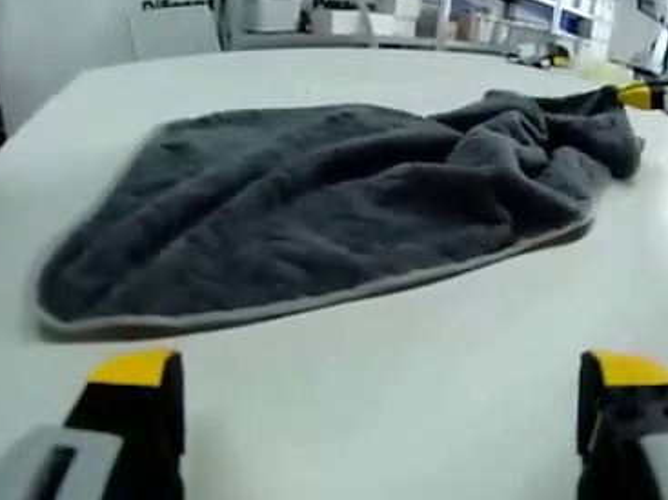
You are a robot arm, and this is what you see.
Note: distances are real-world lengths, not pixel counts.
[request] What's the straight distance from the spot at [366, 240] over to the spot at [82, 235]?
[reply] 197 mm
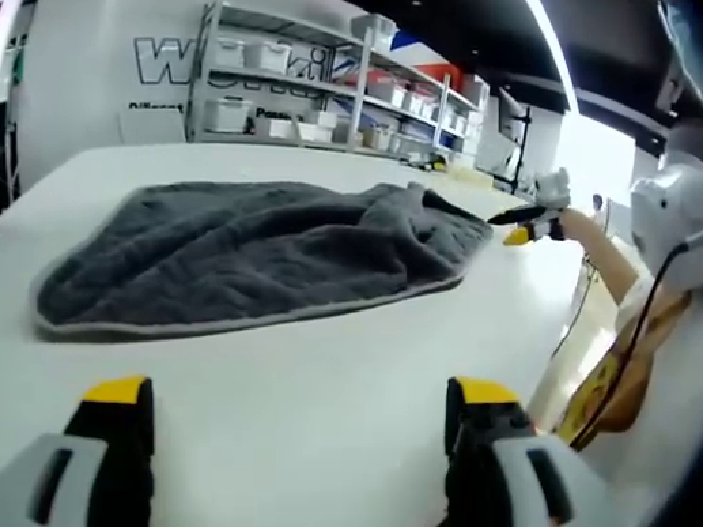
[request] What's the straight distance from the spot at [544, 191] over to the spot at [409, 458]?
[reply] 522 mm
